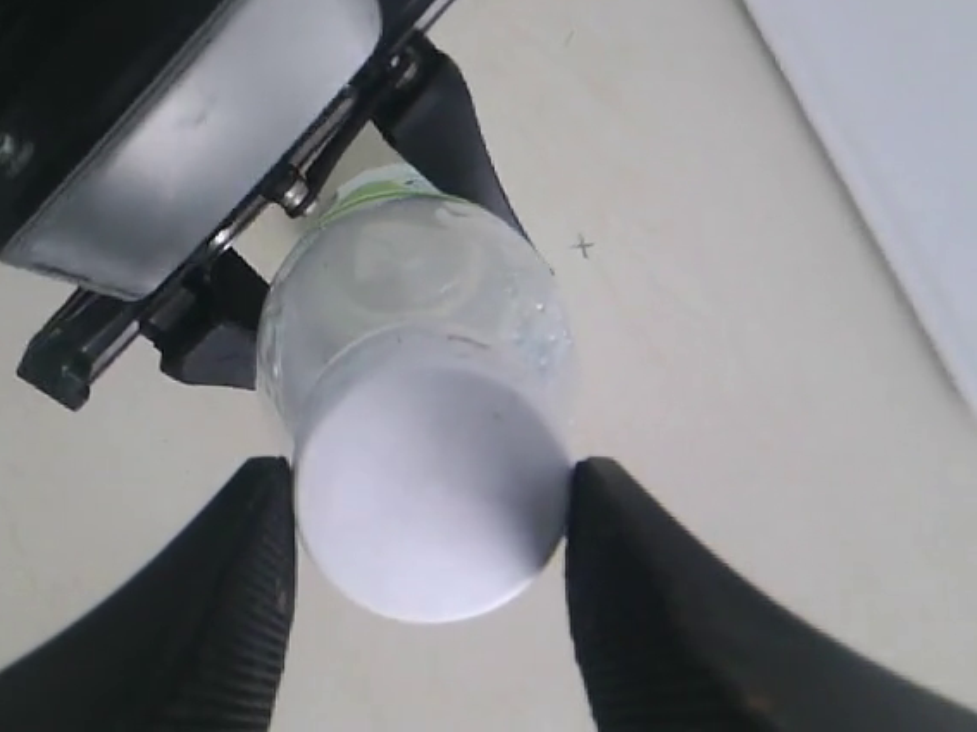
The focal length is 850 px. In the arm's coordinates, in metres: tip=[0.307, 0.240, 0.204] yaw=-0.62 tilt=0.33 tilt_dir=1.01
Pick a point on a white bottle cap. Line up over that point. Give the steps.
White bottle cap: at (435, 465)
Going straight down, the gripper lands at: (429, 351)
Offset right in the picture ≈ -0.001 m
Offset up in the picture ≈ 0.009 m (measured parallel to the ground, though from here the point appears below the landing spot)
Picture right, in the arm's axes = (cos(yaw), sin(yaw)) = (cos(-0.62), sin(-0.62)) = (0.814, -0.581)
Picture up, in the arm's axes = (-sin(yaw), cos(yaw)) = (0.581, 0.814)
Move = offset right · picture right + offset up · picture up = -0.001 · (0.814, -0.581) + 0.009 · (0.581, 0.814) = (0.004, 0.008) m
New position = tip + move = (0.307, 0.240) + (0.004, 0.008) = (0.311, 0.248) m
Distance to move = √(0.004² + 0.008²) = 0.009 m
Lined up to begin with (within 0.02 m)? 0.009 < 0.02, so yes
